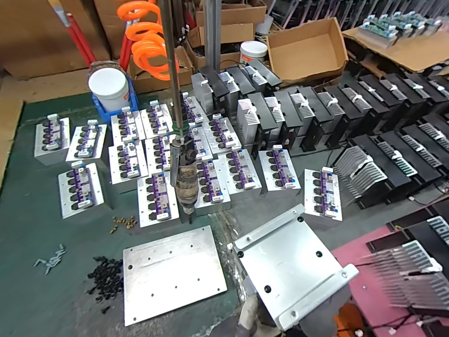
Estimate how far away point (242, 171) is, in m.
0.489
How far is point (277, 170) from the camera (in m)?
0.495
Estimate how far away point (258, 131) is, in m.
0.517
